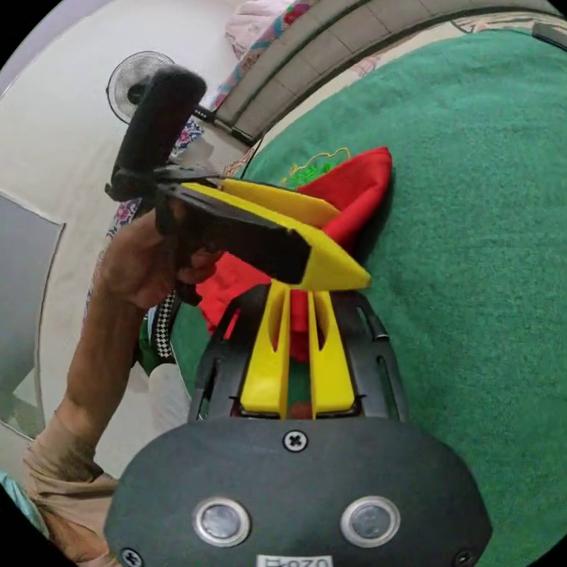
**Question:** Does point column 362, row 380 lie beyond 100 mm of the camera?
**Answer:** Nope

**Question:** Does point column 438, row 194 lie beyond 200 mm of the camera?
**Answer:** Nope

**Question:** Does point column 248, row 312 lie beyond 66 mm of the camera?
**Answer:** Yep

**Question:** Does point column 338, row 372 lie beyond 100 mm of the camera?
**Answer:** Nope

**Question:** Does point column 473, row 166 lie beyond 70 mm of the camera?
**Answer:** Yep

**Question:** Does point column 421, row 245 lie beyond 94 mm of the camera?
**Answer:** Yep

